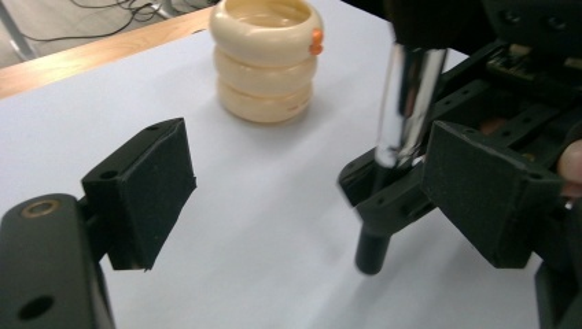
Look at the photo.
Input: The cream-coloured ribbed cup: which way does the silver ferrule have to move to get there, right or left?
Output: left
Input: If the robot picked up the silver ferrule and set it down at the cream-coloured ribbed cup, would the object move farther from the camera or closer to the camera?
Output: farther
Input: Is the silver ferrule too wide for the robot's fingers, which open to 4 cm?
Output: No
